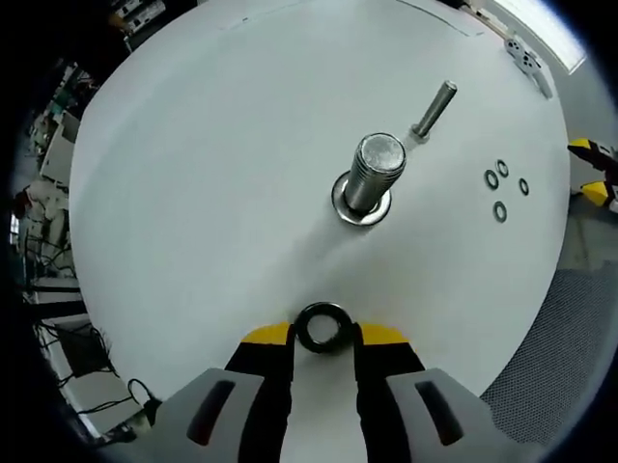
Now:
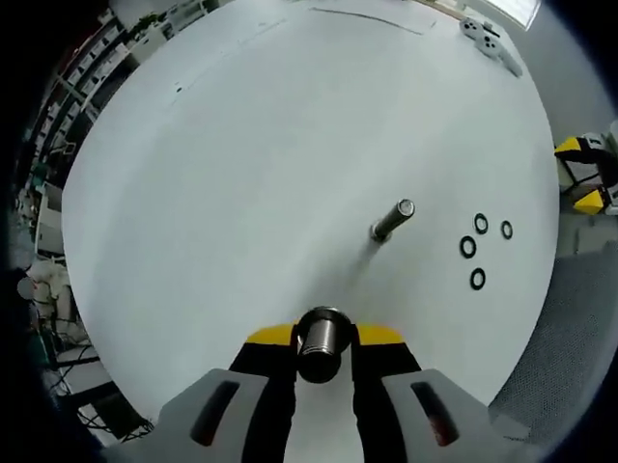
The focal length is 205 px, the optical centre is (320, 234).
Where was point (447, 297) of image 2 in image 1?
[475, 214]
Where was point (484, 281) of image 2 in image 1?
[505, 217]
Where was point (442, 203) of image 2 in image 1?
[471, 138]
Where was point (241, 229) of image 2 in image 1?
[292, 104]
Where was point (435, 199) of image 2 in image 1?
[465, 132]
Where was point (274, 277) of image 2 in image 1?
[315, 144]
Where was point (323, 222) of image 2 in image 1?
[371, 114]
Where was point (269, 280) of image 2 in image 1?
[309, 146]
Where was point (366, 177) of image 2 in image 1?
[410, 97]
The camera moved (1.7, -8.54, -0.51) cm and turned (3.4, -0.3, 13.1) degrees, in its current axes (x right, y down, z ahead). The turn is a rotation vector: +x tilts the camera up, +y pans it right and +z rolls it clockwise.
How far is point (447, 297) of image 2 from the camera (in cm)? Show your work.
In image 1: (475, 214)
Lens distortion: too large to triangulate
Estimated depth ~ 13.4 cm
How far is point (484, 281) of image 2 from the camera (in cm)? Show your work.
In image 1: (505, 217)
Lens distortion: too large to triangulate
Estimated depth ~ 13.2 cm
